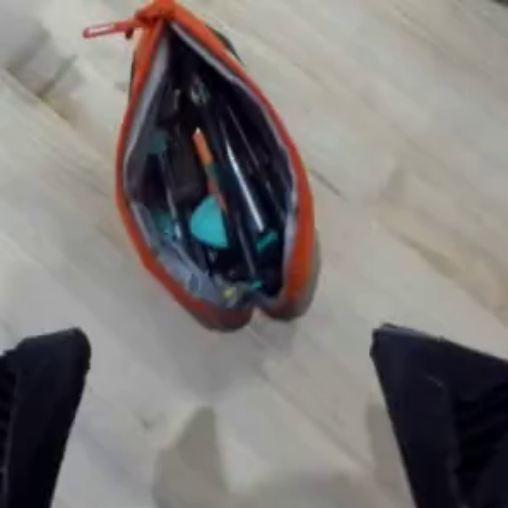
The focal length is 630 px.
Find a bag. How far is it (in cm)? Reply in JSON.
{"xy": [212, 185], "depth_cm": 41.7}
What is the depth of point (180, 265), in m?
0.377
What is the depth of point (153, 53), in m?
0.373
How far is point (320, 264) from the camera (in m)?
0.438
